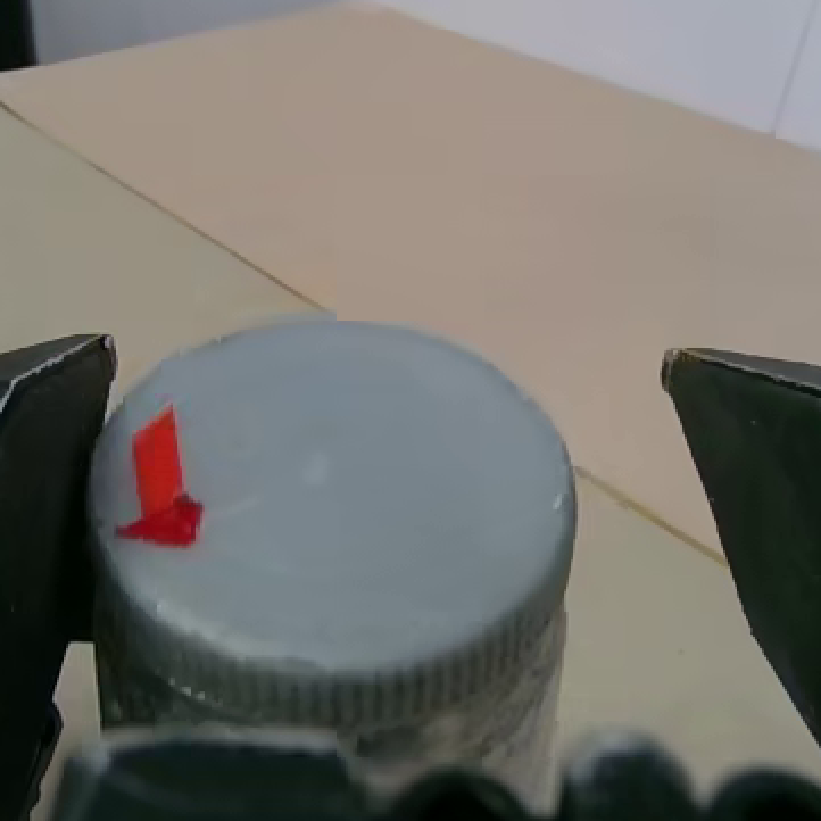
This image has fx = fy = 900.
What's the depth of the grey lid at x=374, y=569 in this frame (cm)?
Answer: 6.9
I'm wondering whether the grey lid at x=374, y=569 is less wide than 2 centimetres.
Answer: No
